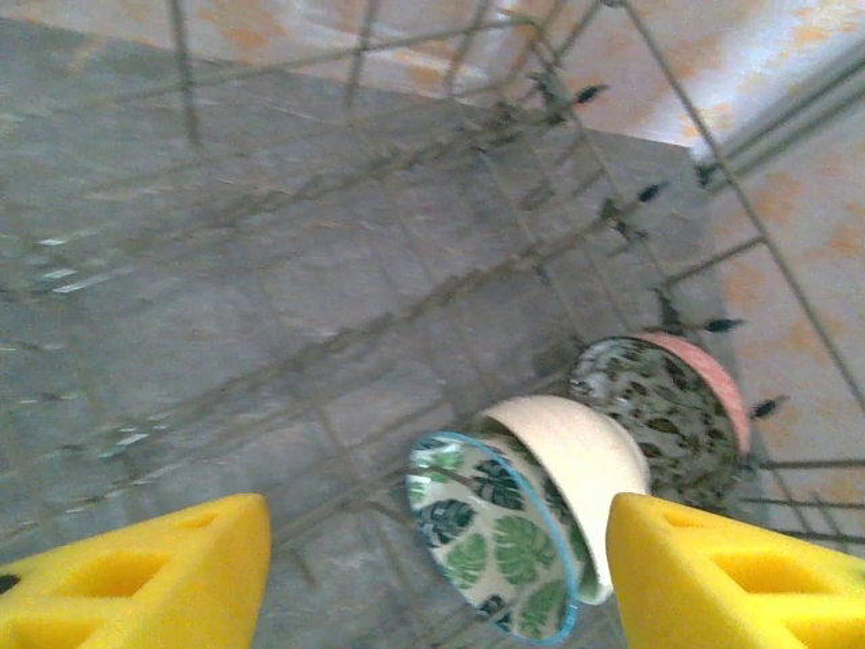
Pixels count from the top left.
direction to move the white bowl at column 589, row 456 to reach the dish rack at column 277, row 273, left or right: left
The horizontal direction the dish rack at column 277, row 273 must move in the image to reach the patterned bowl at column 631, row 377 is right.
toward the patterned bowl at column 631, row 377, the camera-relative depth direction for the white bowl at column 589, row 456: farther
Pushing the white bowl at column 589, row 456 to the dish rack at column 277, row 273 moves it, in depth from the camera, farther
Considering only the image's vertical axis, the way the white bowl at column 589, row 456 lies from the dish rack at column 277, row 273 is down.
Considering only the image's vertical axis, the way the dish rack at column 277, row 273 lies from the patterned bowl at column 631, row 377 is up.
